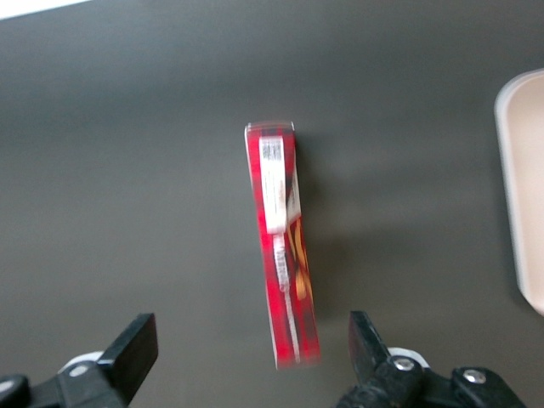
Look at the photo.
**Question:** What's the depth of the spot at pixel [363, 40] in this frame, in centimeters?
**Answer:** The spot at pixel [363, 40] sits about 35.0 centimeters away.

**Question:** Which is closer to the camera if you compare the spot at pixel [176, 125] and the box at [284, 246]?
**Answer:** Closer: the box at [284, 246]

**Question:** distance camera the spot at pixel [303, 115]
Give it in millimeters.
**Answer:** It's 364 millimeters away.

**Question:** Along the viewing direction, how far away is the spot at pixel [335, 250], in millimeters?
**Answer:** I'd estimate 384 millimeters.

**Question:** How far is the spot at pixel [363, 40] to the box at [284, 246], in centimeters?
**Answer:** I'd say 23.9 centimeters.

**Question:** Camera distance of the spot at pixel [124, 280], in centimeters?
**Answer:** Somewhere near 40.3 centimeters.

